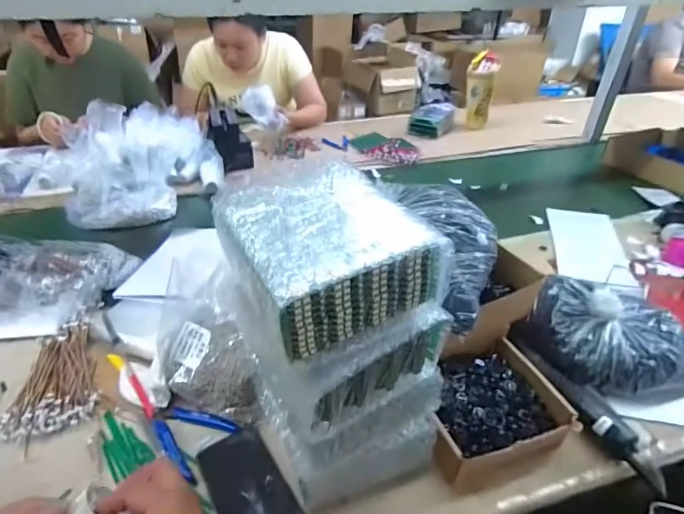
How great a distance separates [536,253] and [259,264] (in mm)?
720

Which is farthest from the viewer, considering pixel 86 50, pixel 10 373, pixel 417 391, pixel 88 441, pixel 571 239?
pixel 86 50

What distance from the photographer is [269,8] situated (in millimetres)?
538

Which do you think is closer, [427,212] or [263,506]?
[427,212]

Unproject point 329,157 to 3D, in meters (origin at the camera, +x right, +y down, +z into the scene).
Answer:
(-0.039, -0.284, 1.215)

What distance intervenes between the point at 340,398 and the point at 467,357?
1.005 feet

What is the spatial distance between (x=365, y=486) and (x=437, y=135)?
1124 mm

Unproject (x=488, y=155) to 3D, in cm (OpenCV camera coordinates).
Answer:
(43.6, -30.9, 132.6)

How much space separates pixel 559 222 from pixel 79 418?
958 mm

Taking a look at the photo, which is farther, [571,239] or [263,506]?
[571,239]

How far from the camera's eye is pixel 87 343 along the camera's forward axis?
0.614 meters

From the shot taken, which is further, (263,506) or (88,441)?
(263,506)

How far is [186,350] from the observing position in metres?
0.543

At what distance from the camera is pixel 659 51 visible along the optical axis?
2.160m

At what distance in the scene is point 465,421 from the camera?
55.3 cm

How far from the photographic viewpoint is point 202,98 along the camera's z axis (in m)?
1.225

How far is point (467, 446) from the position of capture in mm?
530

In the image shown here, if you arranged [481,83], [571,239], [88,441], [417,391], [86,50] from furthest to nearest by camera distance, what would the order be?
[481,83] → [86,50] → [571,239] → [88,441] → [417,391]

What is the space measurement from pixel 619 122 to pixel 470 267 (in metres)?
1.468

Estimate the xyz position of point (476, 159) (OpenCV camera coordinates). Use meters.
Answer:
(0.389, -0.288, 1.285)

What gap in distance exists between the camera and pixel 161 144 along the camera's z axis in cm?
102.1

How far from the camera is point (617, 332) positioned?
62.2 cm

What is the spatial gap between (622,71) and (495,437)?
122.5 cm
